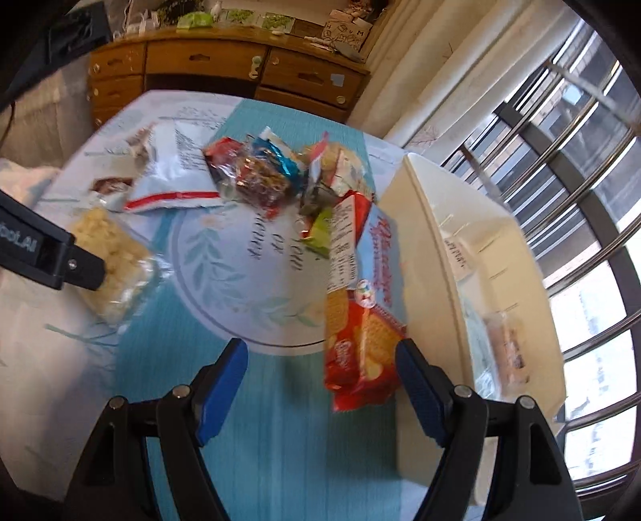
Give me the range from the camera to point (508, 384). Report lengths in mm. 189 millimeters
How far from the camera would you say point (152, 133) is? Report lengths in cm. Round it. 15 centimeters
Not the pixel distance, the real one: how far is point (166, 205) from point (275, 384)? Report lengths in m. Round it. 0.17 meters
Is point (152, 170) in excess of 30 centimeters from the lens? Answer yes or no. no
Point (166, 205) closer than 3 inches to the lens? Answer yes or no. no
